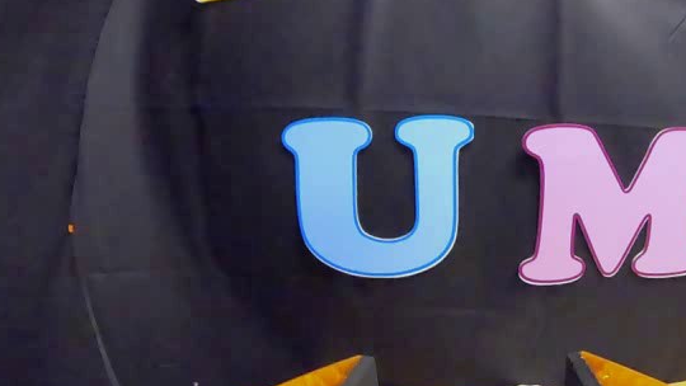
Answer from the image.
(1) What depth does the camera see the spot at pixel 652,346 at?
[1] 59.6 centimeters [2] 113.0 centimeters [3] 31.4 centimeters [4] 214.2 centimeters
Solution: [1] 59.6 centimeters
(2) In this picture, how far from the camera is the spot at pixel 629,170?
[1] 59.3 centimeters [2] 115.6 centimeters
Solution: [1] 59.3 centimeters
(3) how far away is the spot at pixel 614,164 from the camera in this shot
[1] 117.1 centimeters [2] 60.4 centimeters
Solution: [2] 60.4 centimeters
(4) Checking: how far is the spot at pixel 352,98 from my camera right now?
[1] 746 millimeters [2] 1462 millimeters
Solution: [1] 746 millimeters
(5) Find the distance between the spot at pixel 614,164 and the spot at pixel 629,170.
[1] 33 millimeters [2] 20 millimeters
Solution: [1] 33 millimeters
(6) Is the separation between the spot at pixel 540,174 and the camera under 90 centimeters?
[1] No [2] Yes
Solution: [2] Yes
